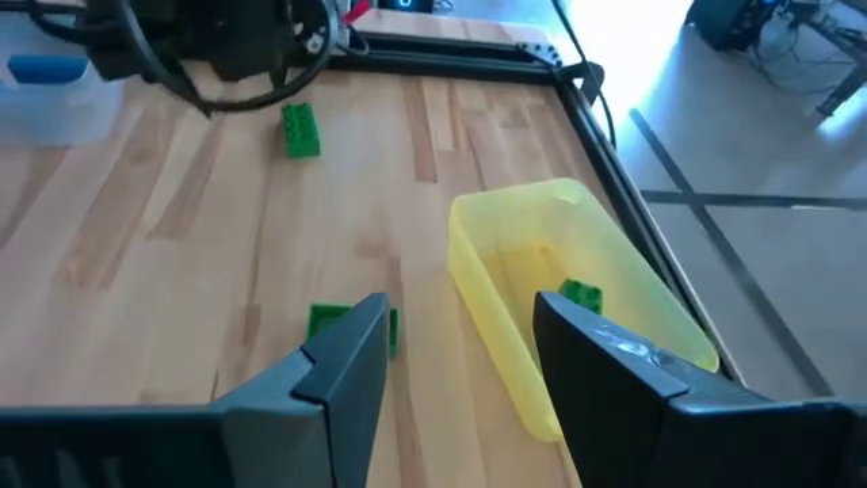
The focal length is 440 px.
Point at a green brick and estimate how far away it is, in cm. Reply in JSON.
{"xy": [585, 292], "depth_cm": 36.1}
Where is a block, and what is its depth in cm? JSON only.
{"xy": [300, 122], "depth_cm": 45.1}
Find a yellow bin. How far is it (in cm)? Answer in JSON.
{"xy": [537, 236], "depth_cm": 41.0}
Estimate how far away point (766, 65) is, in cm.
287.0
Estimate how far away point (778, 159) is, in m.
2.165
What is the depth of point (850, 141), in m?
2.368
